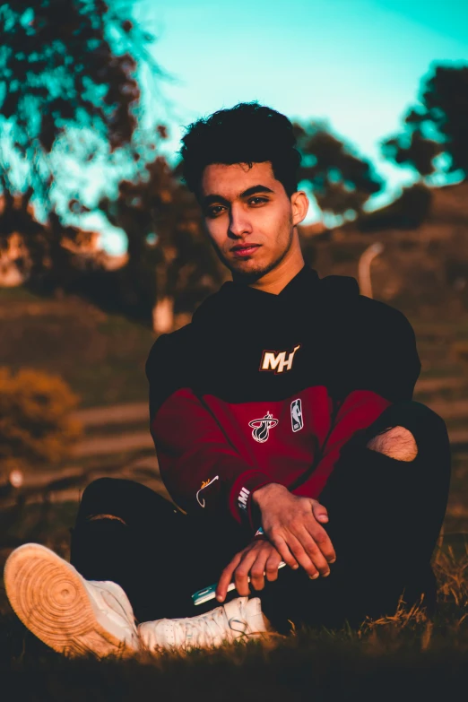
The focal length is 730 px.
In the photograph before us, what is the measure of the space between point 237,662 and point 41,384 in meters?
10.7

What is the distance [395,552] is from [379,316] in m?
0.80

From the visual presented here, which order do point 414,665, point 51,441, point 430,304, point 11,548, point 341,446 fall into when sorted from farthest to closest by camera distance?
point 430,304
point 51,441
point 11,548
point 341,446
point 414,665

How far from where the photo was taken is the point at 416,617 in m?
2.20

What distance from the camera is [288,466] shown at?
2412mm

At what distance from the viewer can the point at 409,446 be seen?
2.03 meters

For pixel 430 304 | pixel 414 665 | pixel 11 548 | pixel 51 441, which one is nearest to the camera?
pixel 414 665

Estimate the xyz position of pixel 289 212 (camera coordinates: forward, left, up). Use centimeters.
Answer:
(277, -21, 53)

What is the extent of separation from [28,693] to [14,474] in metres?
9.43

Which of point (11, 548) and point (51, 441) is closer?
point (11, 548)

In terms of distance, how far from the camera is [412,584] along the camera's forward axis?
7.38 ft

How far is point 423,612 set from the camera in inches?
89.0

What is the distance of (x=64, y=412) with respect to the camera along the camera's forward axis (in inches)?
485

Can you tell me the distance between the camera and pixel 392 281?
143ft

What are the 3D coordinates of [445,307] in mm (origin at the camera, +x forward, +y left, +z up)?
(41219, -11952, 2436)

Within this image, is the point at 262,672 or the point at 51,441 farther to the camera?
the point at 51,441

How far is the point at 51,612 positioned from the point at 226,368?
101cm

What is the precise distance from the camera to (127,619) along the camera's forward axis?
212cm

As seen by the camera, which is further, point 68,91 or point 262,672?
point 68,91

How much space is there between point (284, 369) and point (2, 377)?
34.7 feet

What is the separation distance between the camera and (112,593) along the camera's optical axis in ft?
7.11

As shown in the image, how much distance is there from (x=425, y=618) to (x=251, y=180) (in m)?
1.59

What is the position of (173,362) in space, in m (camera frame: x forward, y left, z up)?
(2.66, 0.22, -0.04)
